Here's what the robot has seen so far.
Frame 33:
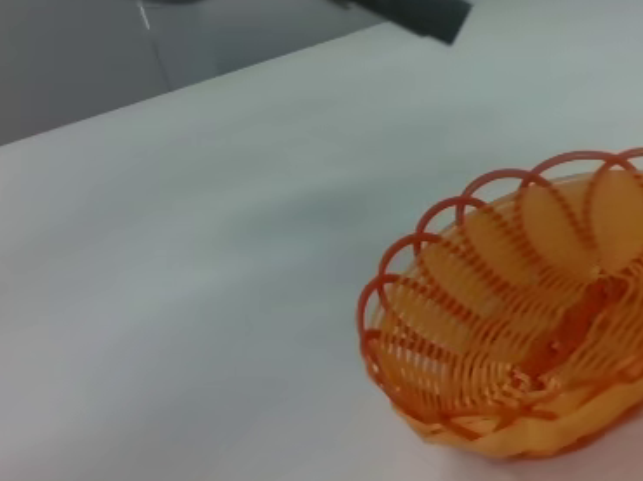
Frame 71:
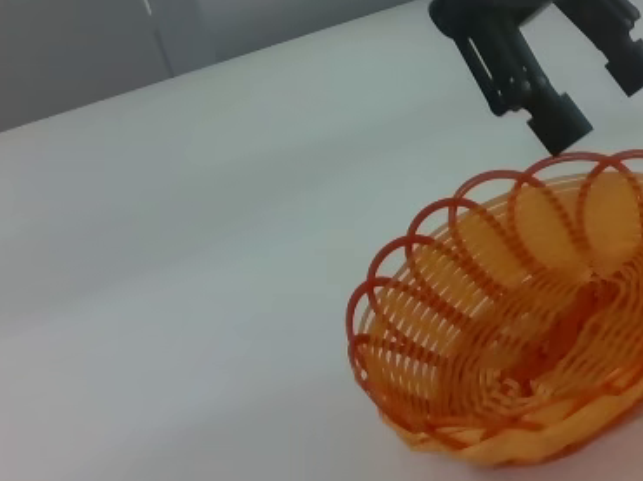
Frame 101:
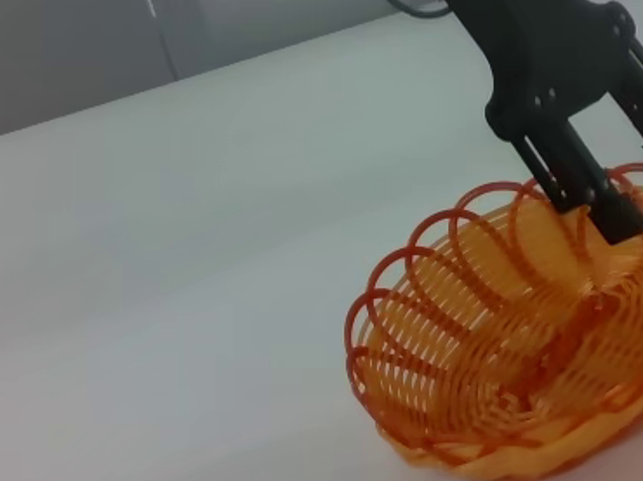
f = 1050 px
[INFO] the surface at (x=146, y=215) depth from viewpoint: 64 cm
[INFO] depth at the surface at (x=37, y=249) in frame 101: 64 cm
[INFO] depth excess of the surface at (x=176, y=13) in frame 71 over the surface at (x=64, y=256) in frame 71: 35 cm
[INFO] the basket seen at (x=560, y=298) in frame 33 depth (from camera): 44 cm
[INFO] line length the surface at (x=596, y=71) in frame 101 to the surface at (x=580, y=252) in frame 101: 11 cm
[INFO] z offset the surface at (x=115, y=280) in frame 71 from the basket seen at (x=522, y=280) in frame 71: 13 cm
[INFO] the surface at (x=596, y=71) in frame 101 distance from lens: 37 cm
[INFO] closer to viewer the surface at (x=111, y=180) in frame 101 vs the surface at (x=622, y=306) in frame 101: the surface at (x=622, y=306) in frame 101
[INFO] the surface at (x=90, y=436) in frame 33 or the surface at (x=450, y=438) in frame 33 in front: the surface at (x=450, y=438) in frame 33
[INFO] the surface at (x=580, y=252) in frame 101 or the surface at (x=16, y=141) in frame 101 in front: the surface at (x=580, y=252) in frame 101
